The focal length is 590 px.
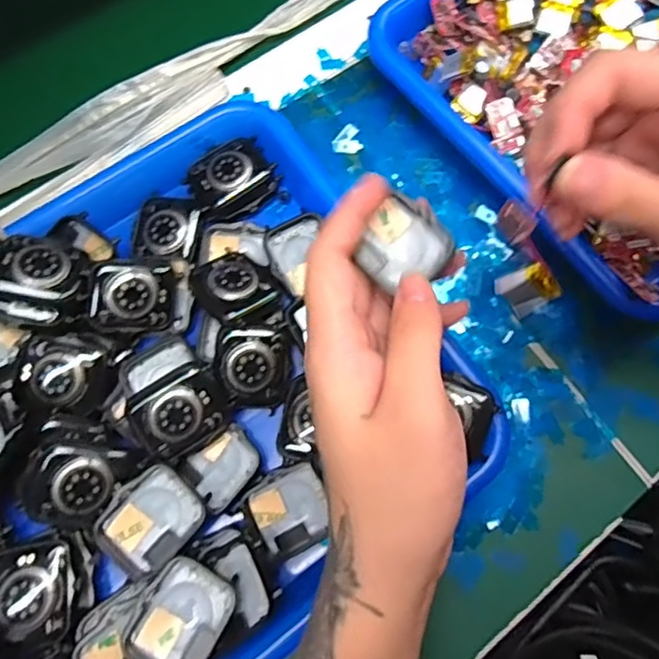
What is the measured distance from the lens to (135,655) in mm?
285

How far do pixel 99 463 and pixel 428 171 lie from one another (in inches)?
9.24

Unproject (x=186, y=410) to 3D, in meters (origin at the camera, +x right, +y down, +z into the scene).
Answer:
(-0.067, 0.035, 0.300)

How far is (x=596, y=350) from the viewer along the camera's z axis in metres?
0.33

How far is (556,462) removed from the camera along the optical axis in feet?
1.03

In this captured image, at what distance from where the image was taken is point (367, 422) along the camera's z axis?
0.21 metres

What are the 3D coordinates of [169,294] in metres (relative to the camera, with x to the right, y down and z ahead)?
(-0.084, -0.022, 0.324)

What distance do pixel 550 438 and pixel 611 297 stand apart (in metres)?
0.08

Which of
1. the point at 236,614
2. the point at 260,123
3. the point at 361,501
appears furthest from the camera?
the point at 260,123

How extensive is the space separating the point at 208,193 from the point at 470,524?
0.736 feet

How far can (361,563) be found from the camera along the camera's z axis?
21.2 cm

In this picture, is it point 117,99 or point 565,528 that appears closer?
point 565,528

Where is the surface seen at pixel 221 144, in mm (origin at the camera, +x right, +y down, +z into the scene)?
(-62, -110, 337)

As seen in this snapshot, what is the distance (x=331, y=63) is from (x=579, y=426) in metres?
0.27

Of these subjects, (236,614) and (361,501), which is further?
(236,614)

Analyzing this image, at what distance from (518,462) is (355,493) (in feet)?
0.46

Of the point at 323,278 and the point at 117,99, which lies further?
the point at 117,99

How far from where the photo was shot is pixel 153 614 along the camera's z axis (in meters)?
0.29

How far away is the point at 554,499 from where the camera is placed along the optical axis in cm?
31.2

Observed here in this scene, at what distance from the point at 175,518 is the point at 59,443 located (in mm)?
64

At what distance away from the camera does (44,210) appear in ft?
1.13

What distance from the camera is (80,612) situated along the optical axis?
30.1 cm

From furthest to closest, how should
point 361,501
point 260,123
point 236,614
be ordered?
1. point 260,123
2. point 236,614
3. point 361,501
